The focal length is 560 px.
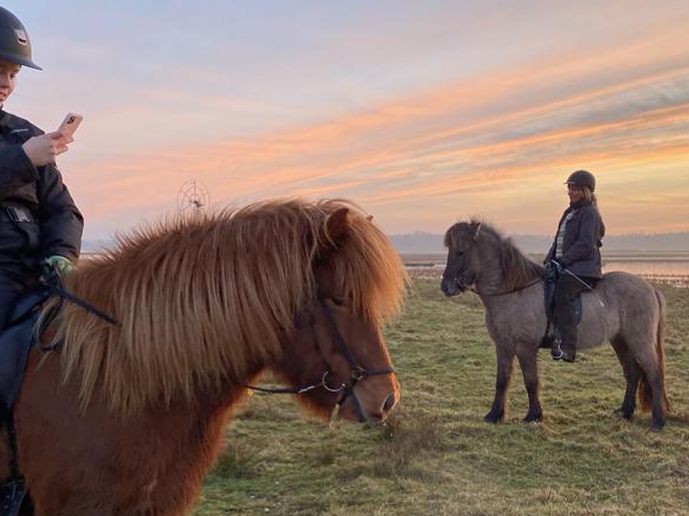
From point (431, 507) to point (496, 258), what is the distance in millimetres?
3924

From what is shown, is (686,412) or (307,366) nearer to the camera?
(307,366)

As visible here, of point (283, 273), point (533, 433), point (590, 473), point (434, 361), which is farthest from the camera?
point (434, 361)

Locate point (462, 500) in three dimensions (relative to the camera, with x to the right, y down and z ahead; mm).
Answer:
(1055, 2167, 4955)

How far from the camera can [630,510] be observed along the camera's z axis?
459cm

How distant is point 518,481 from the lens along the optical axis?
547cm

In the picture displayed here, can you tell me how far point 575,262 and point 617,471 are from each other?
278 cm

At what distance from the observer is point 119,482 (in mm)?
2127

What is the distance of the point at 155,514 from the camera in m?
2.22

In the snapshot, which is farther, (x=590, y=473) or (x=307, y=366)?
(x=590, y=473)

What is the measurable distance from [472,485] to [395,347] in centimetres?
716

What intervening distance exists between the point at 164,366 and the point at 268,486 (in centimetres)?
370

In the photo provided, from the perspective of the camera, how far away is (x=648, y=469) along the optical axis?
18.4 ft

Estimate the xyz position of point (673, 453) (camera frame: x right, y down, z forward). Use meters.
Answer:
(3.66, 2.19, 5.98)

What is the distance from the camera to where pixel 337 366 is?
84.6 inches

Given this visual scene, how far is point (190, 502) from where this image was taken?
2.36 metres

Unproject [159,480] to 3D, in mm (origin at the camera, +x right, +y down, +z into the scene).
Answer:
(-696, 843, 2200)

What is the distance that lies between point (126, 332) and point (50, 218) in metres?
0.88

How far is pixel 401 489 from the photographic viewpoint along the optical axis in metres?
5.26

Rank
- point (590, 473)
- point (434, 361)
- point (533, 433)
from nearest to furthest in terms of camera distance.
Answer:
1. point (590, 473)
2. point (533, 433)
3. point (434, 361)

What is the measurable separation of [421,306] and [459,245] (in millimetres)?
12289

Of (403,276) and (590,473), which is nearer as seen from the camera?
(403,276)

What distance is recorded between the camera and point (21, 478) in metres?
2.24
